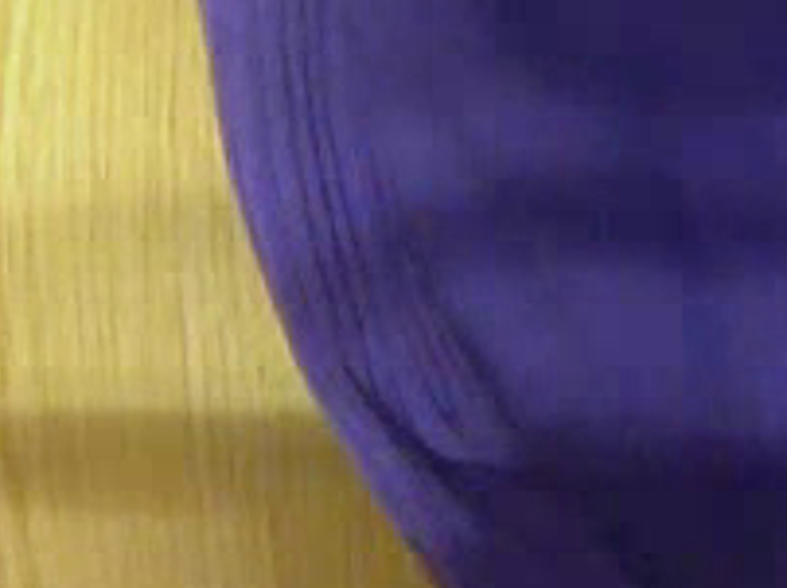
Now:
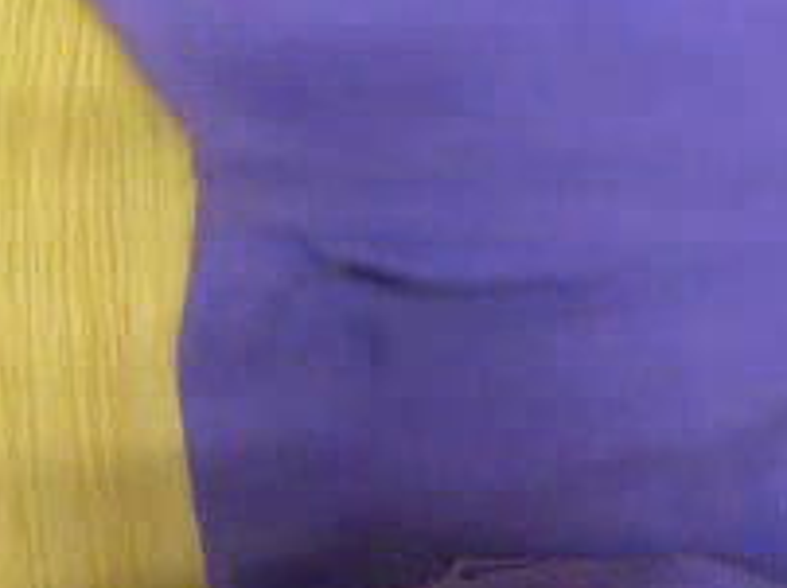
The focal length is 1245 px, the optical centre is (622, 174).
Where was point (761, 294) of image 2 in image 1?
out of view
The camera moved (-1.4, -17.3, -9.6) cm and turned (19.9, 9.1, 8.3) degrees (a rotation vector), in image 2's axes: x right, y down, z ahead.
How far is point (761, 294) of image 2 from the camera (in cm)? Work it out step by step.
In image 1: out of view, so can't triangulate
Depth ≈ 34.4 cm
